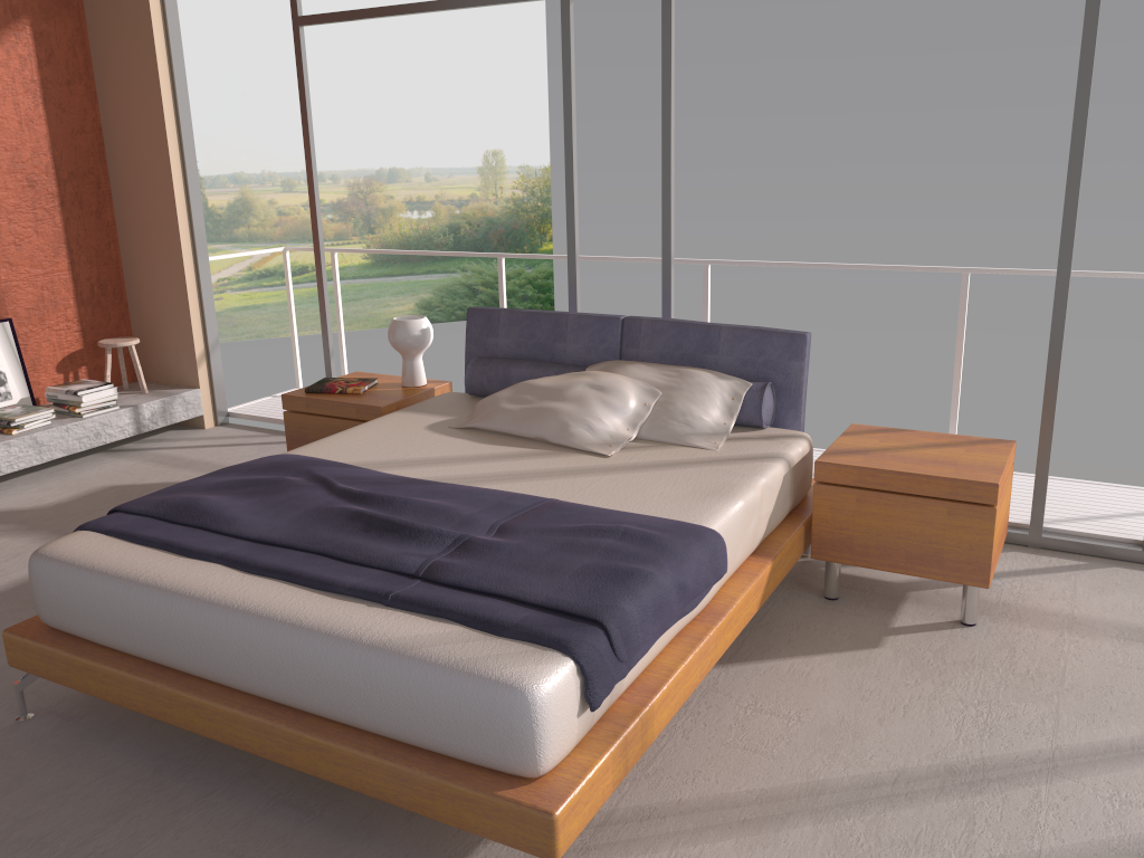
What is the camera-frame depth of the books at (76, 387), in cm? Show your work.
Edge pixels: (46, 391), (113, 383)
True size parallel to the image plane ≈ 39.9 cm
Size in the image = √((113 - 46)² + (391 - 383)²) = 67 px
Focal length ≈ 990 px
Distance from the camera = focal length · true size / size in the image = 990 · 39.9 / 67 = 589.6 cm
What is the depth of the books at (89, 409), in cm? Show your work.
Edge pixels: (54, 409), (118, 407)
True size parallel to the image plane ≈ 37.6 cm
Size in the image = √((118 - 54)² + (409 - 407)²) = 64 px
Distance from the camera = focal length · true size / size in the image = 990 · 37.6 / 64 = 581.6 cm
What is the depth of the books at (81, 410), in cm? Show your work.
Edge pixels: (54, 411), (119, 407)
True size parallel to the image plane ≈ 38.7 cm
Size in the image = √((119 - 54)² + (411 - 407)²) = 65 px
Distance from the camera = focal length · true size / size in the image = 990 · 38.7 / 65 = 589.4 cm
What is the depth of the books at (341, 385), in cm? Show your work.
Edge pixels: (306, 386), (374, 386)
True size parallel to the image plane ≈ 34.0 cm
Size in the image = 374 - 306 = 68 px
Distance from the camera = focal length · true size / size in the image = 990 · 34.0 / 68 = 495.0 cm
